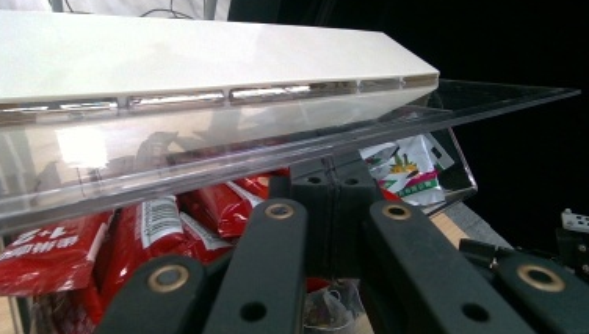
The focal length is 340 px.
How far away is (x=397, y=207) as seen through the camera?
79 mm

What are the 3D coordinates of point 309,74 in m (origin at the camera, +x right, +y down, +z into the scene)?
(0.008, -0.052, 0.190)

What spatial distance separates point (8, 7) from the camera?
1.675m

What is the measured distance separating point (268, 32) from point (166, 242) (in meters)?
0.158

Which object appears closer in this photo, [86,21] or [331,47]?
[86,21]

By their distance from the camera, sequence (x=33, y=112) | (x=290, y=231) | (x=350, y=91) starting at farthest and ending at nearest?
(x=350, y=91) > (x=33, y=112) > (x=290, y=231)

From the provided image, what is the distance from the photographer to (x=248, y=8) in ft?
6.295

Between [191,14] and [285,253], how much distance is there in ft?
8.165

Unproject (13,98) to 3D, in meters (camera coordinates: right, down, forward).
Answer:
(-0.092, -0.023, 0.111)

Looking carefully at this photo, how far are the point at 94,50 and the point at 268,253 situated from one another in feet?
0.429

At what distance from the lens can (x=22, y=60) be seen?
0.125m

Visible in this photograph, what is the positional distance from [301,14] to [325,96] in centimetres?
159.9

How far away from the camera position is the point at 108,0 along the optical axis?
2.051 metres

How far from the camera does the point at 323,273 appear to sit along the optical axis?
0.091m

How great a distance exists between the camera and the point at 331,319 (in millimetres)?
281

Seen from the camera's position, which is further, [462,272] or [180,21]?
[180,21]

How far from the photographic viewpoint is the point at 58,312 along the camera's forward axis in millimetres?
89
